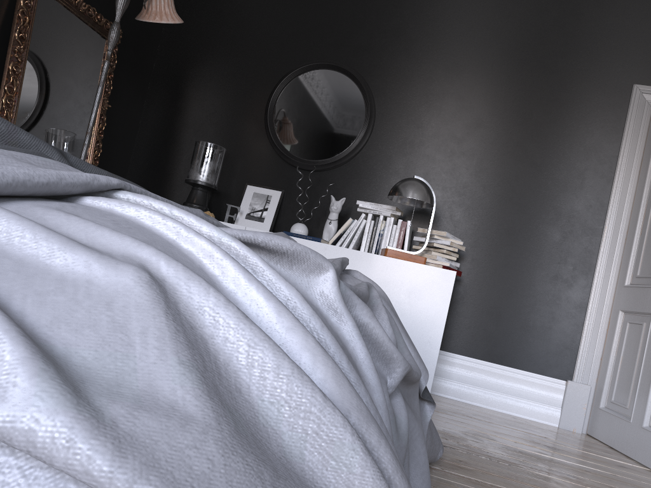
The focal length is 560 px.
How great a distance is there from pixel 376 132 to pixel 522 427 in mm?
2416

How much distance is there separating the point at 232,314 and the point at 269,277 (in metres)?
0.26

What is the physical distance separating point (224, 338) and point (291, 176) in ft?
13.2

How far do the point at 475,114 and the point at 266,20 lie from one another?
6.37ft

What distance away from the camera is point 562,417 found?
3.95 metres

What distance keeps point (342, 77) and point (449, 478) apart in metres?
3.33

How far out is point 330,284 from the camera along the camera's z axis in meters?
1.30

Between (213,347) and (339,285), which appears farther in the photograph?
(339,285)

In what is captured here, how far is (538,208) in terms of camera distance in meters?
4.17

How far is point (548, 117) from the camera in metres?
4.22

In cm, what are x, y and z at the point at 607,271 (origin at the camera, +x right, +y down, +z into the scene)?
(201, 12, 402)

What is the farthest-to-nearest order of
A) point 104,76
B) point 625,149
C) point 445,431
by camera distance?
point 625,149 > point 104,76 > point 445,431

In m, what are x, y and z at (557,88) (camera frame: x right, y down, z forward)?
(1.74, -1.25, 4.22)

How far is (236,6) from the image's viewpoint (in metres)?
4.87

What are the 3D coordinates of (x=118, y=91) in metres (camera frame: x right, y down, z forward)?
(-1.69, -1.34, 4.59)

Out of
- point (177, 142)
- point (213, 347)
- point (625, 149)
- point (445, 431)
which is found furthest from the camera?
point (177, 142)

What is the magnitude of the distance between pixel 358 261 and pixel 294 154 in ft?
4.22

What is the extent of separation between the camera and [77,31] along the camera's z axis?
3.97 meters

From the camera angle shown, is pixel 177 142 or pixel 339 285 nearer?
pixel 339 285

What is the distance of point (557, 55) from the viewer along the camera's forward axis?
4.24 meters

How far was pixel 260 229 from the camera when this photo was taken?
451cm

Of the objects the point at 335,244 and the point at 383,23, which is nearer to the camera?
the point at 335,244

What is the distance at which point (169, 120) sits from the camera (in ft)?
16.1
